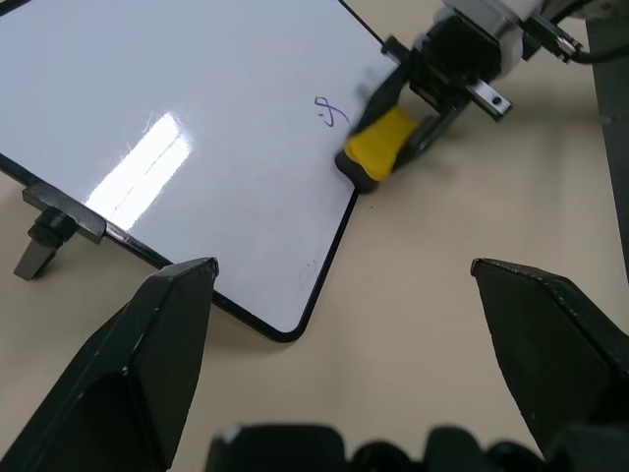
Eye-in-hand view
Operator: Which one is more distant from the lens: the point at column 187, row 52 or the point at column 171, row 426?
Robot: The point at column 187, row 52
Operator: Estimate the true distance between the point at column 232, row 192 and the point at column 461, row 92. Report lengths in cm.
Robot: ~15.3 centimeters
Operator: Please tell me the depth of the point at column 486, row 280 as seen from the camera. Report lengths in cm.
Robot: ~9.7 centimeters
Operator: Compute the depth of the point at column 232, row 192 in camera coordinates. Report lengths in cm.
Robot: ~18.0 centimeters
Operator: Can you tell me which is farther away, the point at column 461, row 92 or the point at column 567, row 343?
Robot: The point at column 461, row 92
